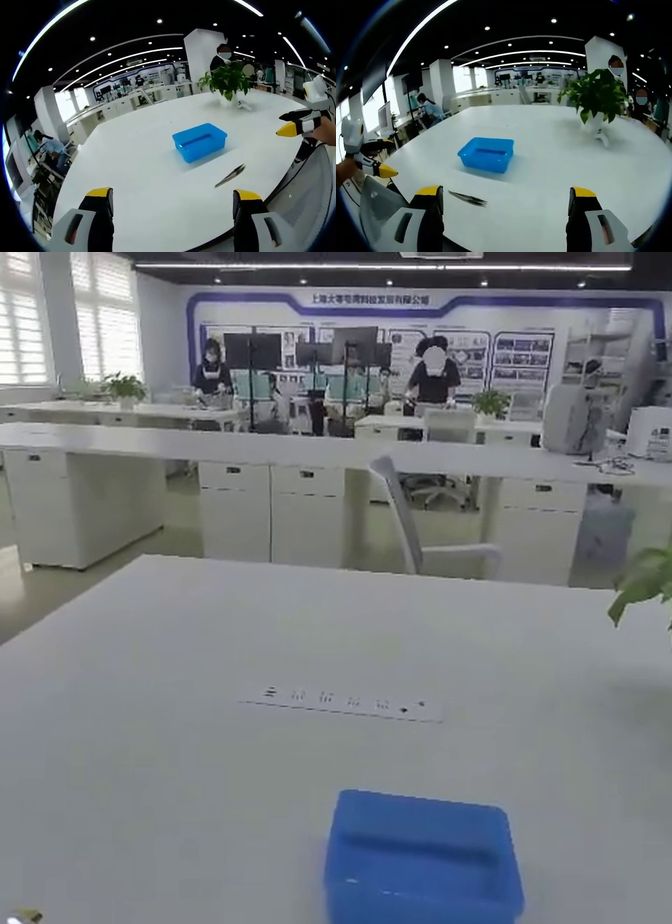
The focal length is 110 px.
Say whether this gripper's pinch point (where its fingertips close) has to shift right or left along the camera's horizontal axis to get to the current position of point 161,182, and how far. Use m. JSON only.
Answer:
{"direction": "left", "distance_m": 0.039}

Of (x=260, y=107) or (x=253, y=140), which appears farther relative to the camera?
(x=260, y=107)

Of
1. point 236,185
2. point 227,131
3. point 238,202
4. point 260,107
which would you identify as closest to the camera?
point 238,202

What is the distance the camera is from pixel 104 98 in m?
4.370

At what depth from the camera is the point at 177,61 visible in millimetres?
4822

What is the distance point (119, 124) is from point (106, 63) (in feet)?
14.802

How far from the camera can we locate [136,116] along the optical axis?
0.908 meters

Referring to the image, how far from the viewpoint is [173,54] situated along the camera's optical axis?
179.06 inches

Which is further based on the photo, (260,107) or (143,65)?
(143,65)

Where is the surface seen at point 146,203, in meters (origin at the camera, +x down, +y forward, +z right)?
(0.180, 0.248, -0.072)

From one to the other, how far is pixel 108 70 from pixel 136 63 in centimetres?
153.4

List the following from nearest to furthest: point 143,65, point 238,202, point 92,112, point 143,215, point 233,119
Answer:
1. point 238,202
2. point 143,215
3. point 233,119
4. point 92,112
5. point 143,65

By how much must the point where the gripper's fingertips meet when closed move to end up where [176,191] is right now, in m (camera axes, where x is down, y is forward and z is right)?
(0.091, 0.153, 0.005)

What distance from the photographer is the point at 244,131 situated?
0.434 m

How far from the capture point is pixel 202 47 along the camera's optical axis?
2258 mm

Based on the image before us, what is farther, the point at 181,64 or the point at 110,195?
the point at 181,64

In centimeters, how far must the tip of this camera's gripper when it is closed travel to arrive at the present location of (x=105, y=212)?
8.0

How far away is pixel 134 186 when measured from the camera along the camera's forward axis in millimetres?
301

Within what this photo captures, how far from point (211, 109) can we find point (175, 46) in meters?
4.953

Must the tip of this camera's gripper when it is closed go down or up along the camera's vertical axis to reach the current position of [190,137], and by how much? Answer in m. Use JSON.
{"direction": "up", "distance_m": 0.048}

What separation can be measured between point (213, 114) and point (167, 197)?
0.557 metres

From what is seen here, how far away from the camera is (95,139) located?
0.683 m

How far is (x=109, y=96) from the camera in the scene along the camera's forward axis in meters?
4.376

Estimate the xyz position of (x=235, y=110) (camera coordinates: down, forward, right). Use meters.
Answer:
(-0.164, 0.647, 0.409)

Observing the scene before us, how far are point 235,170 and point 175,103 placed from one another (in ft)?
2.735

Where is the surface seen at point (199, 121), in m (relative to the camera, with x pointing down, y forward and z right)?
(-0.078, 0.598, 0.145)

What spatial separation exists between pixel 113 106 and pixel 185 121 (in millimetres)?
2357
